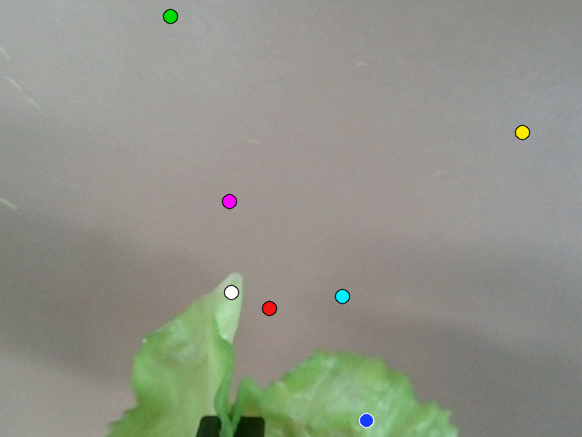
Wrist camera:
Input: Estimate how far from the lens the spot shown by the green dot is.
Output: The spot shown by the green dot appears at a camera distance of 33.0 cm.
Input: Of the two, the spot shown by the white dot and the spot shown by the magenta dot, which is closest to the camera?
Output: Between the spot shown by the white dot and the spot shown by the magenta dot, the one that comes first in depth is the spot shown by the white dot.
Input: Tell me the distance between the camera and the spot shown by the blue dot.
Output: From the viewpoint of this photo, the spot shown by the blue dot is 16.7 cm away.
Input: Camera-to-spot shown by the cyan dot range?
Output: The spot shown by the cyan dot is at a depth of 35.7 cm.
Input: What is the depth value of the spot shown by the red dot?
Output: The spot shown by the red dot is at a depth of 36.0 cm.
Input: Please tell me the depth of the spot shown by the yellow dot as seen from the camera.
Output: The spot shown by the yellow dot sits 33.4 cm from the camera.
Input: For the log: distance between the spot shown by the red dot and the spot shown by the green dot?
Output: The distance from the spot shown by the red dot to the spot shown by the green dot is 19.2 cm.
